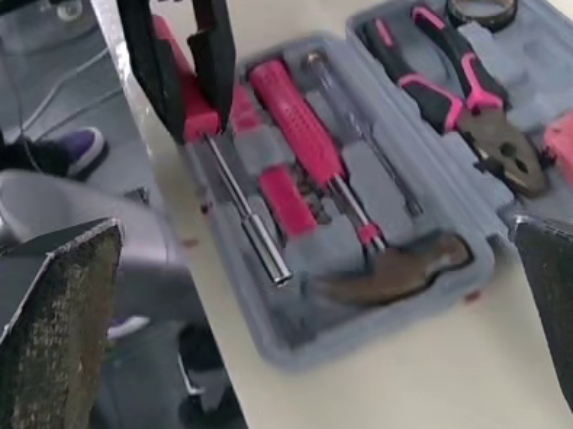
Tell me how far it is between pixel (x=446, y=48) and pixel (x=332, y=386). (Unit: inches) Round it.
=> 9in
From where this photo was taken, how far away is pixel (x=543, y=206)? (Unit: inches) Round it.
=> 11in
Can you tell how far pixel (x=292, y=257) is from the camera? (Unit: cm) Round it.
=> 29cm
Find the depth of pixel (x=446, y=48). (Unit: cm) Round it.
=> 35cm
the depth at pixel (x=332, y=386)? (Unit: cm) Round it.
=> 26cm
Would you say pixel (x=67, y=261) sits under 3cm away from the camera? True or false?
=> false
